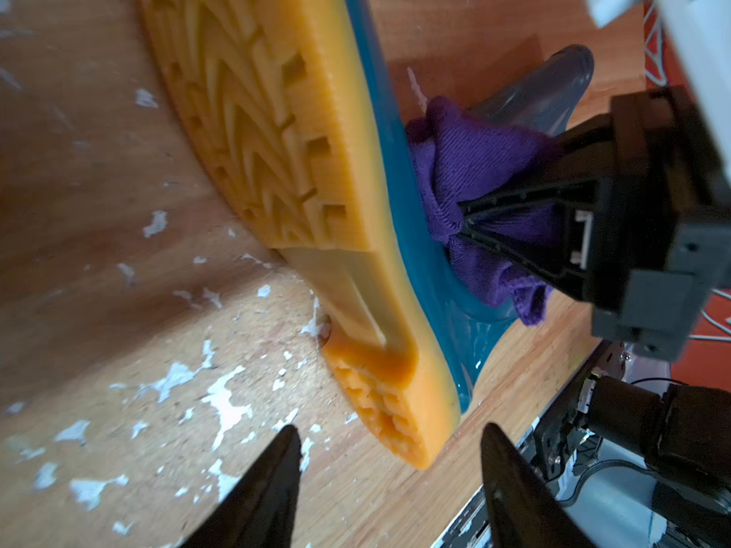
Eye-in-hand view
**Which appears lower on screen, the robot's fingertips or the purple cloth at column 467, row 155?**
The robot's fingertips

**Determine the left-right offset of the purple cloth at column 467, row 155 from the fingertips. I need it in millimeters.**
Right: 35 millimeters

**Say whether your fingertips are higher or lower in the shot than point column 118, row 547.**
Higher

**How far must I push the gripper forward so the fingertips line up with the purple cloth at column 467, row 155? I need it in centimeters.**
About 7.8 centimeters

